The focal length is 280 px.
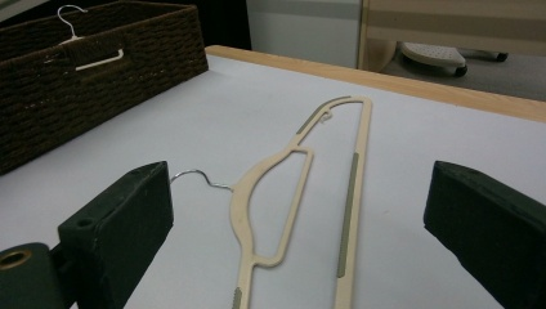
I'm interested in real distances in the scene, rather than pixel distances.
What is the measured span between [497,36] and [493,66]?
0.701 m

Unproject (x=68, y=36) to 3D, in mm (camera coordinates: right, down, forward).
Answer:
(-423, -244, 576)

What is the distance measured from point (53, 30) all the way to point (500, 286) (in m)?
0.749

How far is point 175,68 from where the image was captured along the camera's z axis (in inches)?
19.86

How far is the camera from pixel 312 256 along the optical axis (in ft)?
0.754

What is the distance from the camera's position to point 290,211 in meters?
0.266

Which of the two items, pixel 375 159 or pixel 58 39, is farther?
pixel 58 39

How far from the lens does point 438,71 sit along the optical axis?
1.698 m

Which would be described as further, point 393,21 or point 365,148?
point 393,21

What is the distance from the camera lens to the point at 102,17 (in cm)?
60.4

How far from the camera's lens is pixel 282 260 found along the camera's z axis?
0.230 metres

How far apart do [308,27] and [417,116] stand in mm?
1335

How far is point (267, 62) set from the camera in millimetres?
600

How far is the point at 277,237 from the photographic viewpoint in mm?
247

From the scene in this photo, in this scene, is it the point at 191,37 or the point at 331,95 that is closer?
the point at 331,95

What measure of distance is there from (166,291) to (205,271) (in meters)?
0.032

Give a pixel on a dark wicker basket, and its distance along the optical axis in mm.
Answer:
[97,83], 413 mm

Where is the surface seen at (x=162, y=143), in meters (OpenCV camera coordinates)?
(-0.149, -0.015, 0.380)
